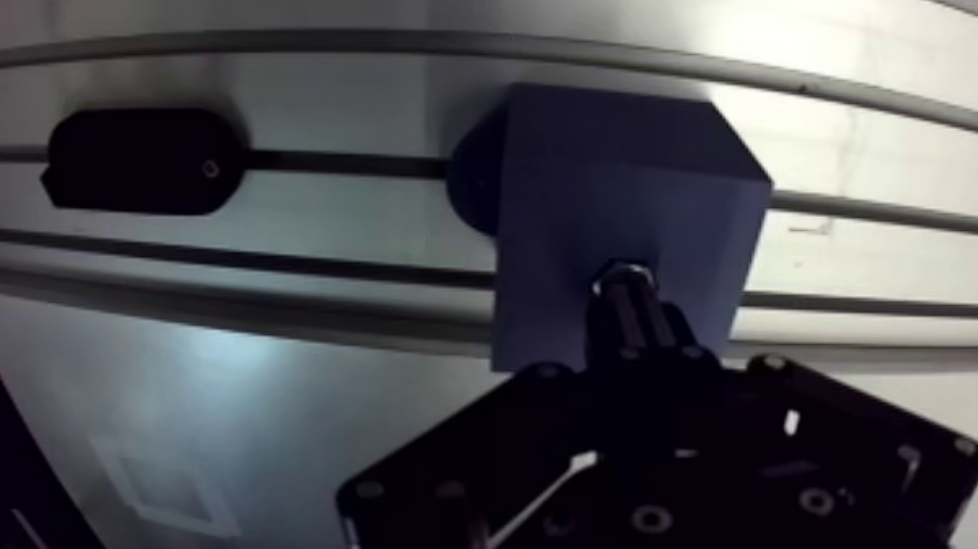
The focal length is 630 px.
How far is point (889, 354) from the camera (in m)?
0.28
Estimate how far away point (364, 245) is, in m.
0.26
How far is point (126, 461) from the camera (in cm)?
33.5
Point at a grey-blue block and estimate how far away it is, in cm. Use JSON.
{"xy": [636, 181], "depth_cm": 16.2}
